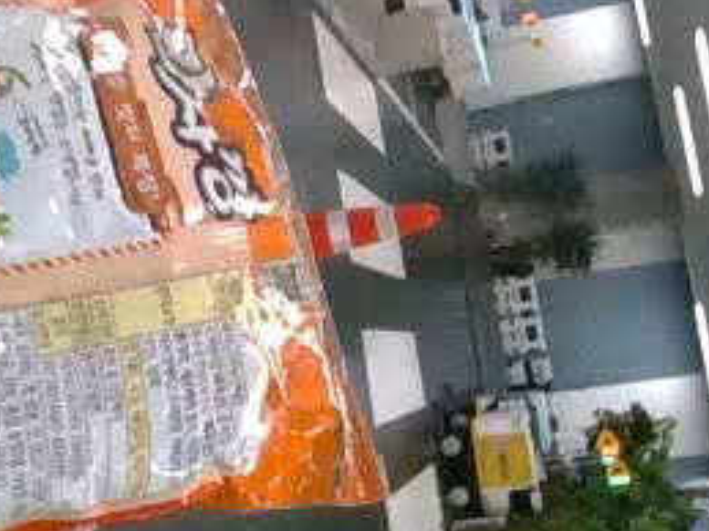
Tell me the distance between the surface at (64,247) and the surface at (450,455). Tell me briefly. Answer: Roughly 6117 mm in a straight line.
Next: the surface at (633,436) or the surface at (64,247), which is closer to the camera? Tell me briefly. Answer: The surface at (64,247) is closest.
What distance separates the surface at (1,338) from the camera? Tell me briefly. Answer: About 221 mm from the camera.
